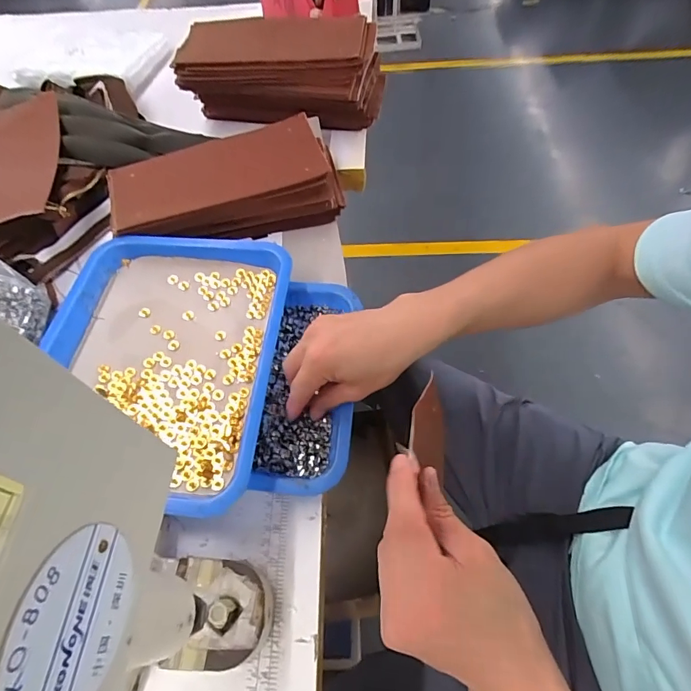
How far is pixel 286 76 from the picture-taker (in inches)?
21.82

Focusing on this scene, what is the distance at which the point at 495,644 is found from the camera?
242 millimetres

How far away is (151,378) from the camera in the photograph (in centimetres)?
41.2

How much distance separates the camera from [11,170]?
524mm

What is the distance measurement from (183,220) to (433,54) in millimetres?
2049

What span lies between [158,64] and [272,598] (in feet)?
2.648

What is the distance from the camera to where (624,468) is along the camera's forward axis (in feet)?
1.530

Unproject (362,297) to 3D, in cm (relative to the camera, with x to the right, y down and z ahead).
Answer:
(5.8, -16.6, 147.7)

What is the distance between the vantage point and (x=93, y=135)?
567mm

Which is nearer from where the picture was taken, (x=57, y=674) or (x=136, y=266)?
(x=57, y=674)

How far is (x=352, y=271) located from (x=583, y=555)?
1.132 metres

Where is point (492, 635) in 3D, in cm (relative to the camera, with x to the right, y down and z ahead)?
(8.2, 16.3, 24.2)

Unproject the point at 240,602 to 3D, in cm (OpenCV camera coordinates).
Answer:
(-7.8, 19.1, 32.0)

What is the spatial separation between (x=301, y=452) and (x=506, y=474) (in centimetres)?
29.8

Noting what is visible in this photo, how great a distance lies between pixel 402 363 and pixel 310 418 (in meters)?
0.111

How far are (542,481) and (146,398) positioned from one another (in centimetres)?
45.6

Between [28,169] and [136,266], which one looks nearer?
[136,266]

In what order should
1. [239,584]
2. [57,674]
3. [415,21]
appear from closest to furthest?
[57,674] < [239,584] < [415,21]

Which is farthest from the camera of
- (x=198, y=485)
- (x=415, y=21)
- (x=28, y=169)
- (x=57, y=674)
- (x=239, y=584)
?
(x=415, y=21)

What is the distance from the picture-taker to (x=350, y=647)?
846mm

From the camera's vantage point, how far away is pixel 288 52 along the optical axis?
2.090 ft

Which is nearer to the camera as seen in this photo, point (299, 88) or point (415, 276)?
point (299, 88)

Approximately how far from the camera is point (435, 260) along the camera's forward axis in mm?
1433
